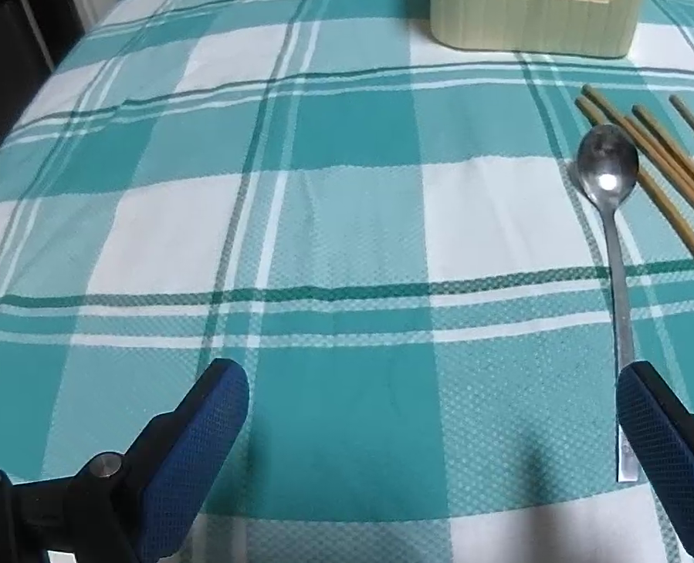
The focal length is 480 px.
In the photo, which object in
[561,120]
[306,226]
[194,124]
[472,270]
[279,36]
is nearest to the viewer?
[472,270]

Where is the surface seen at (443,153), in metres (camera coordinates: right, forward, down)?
(0.051, 0.245, -0.069)

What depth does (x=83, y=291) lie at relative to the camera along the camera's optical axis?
22.5cm

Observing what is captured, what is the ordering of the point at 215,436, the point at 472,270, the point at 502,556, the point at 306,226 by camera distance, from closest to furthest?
the point at 215,436
the point at 502,556
the point at 472,270
the point at 306,226

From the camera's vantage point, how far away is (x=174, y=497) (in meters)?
0.082

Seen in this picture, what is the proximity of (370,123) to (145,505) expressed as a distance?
238mm

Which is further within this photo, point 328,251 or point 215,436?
point 328,251

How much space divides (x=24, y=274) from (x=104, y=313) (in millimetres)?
79

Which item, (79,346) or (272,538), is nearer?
(272,538)

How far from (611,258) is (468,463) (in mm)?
115

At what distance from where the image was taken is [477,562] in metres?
0.136

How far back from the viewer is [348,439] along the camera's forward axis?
169 mm

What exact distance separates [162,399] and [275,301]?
2.61 inches

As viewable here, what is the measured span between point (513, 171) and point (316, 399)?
151 mm

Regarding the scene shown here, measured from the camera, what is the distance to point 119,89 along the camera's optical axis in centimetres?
33.3

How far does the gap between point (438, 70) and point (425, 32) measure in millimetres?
60

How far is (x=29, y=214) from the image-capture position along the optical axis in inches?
10.50

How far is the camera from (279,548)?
0.489 ft

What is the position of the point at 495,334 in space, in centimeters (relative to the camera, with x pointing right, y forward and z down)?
(5.9, 18.4, 2.2)

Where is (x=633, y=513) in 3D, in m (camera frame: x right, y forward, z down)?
(0.097, 0.133, 0.087)

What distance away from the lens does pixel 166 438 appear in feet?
0.286

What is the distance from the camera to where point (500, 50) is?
11.81 inches

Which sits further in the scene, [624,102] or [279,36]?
[279,36]
